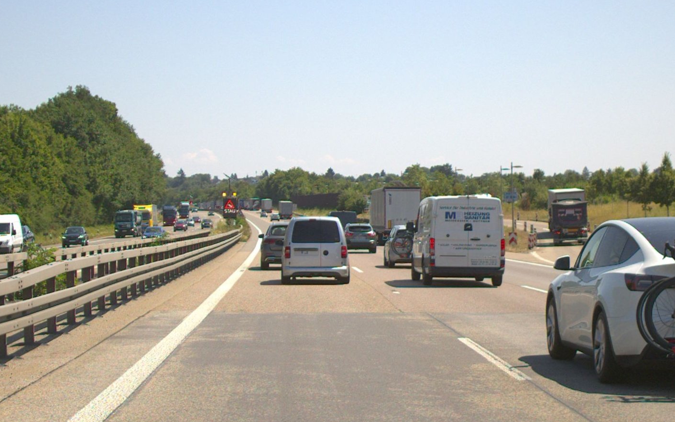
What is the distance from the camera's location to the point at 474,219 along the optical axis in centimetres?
4005

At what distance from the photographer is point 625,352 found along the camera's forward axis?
50.4ft

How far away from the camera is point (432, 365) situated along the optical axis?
17561 millimetres

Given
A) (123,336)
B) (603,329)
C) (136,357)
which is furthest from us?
(123,336)

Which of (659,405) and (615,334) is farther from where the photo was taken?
(615,334)

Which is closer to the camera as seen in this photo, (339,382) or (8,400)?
(8,400)

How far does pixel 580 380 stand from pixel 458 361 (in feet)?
7.95

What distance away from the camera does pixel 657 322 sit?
14313mm

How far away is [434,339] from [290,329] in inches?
109

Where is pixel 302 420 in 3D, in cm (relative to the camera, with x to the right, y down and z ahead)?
(-27, 161, 1265)

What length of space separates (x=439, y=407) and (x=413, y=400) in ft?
1.91

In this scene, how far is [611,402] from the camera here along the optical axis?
13937 mm

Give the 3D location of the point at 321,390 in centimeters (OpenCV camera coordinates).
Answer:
(-15, 162, 1488)

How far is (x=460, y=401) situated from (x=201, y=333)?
28.6 ft

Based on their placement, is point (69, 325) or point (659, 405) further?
point (69, 325)

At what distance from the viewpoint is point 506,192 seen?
40.2 metres

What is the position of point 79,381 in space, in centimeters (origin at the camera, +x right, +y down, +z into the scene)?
(-254, 166, 1601)

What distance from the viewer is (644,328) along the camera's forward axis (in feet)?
47.6

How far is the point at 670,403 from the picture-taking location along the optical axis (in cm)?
1382

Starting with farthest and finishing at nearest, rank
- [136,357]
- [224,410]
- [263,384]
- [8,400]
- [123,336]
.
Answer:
[123,336] > [136,357] > [263,384] > [8,400] > [224,410]

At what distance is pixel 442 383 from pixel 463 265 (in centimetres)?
2449

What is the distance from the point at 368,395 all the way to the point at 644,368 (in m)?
2.48

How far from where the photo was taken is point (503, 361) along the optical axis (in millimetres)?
17973
